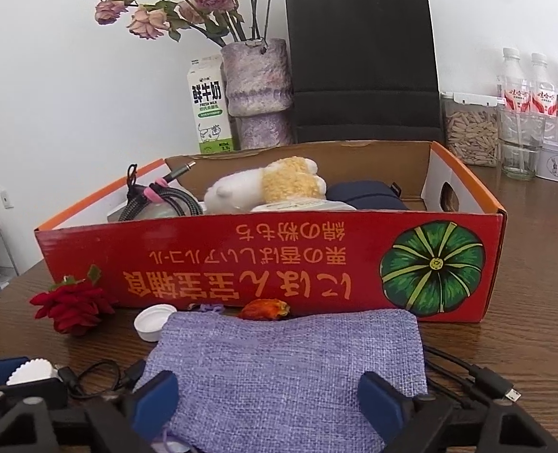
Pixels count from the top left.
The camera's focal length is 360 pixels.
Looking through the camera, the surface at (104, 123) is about 0.936 m away.
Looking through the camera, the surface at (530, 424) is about 0.062 m away.
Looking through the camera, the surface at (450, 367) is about 0.161 m away.
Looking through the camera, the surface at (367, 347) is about 0.165 m away.
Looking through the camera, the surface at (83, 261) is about 0.236 m away.
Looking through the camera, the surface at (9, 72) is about 0.983 m away.
